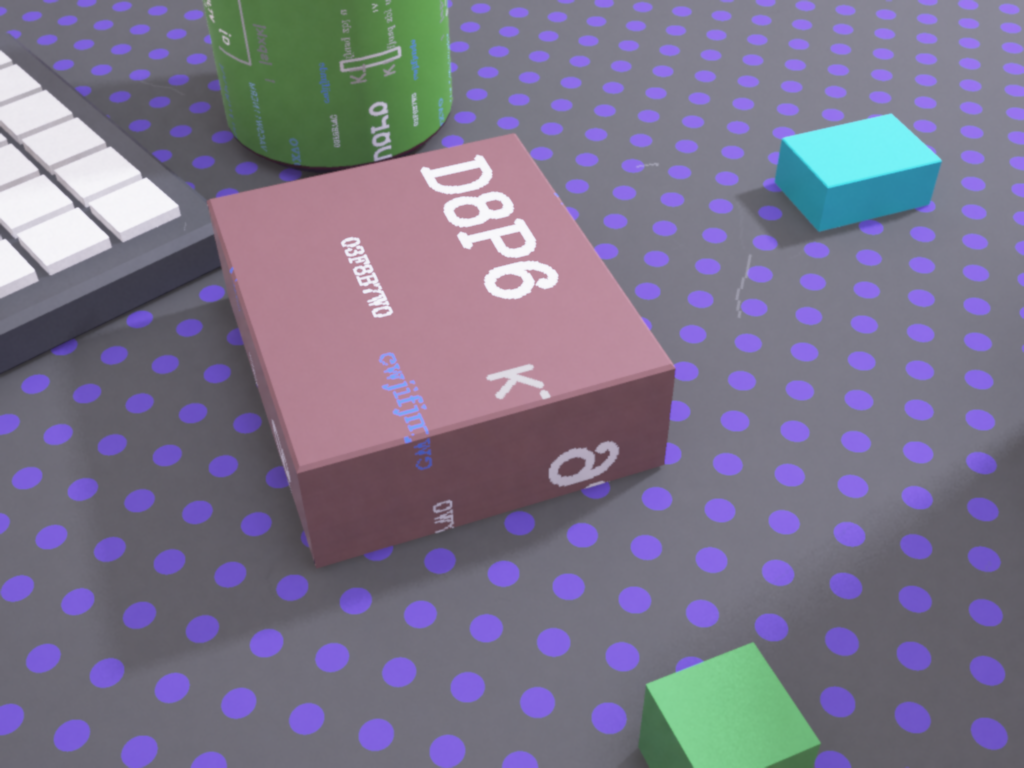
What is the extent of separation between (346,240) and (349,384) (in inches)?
1.80

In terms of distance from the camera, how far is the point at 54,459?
26.4 centimetres

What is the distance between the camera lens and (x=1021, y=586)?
237mm

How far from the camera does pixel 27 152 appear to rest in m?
0.324

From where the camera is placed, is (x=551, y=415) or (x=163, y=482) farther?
(x=163, y=482)

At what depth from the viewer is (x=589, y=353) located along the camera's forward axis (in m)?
0.242

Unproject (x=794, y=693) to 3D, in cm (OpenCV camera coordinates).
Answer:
(5.1, 5.6, 22.1)

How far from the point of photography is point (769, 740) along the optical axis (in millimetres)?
192

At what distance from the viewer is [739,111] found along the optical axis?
0.360 metres

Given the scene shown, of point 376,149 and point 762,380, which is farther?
point 376,149

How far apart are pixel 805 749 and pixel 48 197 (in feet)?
0.733

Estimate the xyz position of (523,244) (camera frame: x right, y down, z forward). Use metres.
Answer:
(0.003, -0.031, 0.267)

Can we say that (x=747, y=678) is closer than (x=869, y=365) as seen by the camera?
Yes

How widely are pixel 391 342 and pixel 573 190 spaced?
107 mm

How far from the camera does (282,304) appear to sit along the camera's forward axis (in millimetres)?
253

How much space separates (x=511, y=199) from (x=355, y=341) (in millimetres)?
57

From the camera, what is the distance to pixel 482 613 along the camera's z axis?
0.768 feet
